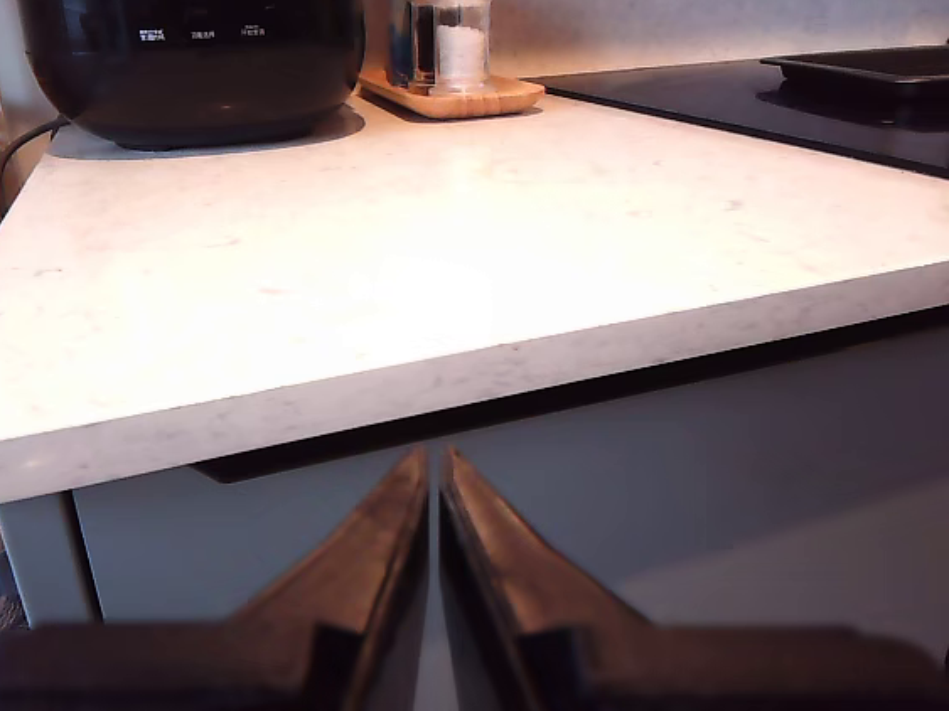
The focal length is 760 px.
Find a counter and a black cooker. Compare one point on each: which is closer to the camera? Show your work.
Counter: at (427, 273), depth ≈ 29.4 cm
Black cooker: at (182, 12), depth ≈ 49.2 cm
Comparison: 29.4 < 49.2
Closer to the camera: counter
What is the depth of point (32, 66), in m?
0.540
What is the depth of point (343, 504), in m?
0.239
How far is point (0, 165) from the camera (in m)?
0.678
